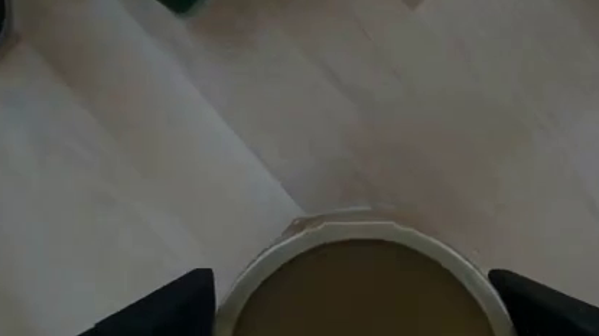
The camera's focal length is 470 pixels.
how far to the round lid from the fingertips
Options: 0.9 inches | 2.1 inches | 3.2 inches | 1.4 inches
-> 0.9 inches
